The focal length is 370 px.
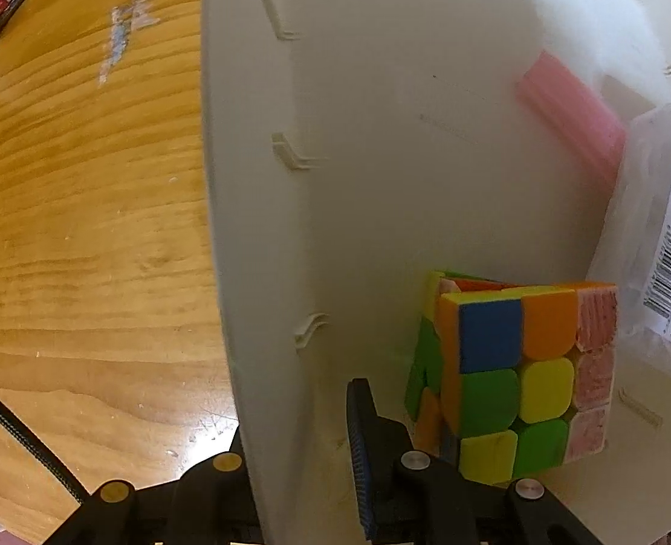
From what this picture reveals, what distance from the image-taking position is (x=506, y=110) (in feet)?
0.44

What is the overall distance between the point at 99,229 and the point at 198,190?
5.2cm

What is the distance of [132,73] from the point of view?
0.454ft

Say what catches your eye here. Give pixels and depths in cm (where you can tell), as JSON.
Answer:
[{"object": "white bin", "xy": [221, 134]}, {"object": "pink block", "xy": [572, 110], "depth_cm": 13.3}, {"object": "colourful puzzle cube", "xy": [511, 370], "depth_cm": 8.6}]

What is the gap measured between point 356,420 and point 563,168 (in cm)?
13.4

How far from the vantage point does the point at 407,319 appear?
0.463 ft

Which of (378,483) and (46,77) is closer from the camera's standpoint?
(378,483)

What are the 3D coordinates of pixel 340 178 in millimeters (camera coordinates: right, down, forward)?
(2, -36, 137)

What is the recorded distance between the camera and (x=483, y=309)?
86 millimetres

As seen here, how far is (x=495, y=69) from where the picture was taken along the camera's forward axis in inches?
5.22

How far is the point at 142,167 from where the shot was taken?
0.463ft

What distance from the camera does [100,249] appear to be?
143mm

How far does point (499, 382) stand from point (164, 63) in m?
0.18

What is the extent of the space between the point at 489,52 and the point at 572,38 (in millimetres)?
55

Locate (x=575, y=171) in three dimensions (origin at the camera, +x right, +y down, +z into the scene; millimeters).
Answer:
(107, -46, 136)

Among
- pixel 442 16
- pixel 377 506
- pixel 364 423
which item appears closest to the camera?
pixel 377 506

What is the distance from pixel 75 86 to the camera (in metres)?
0.14
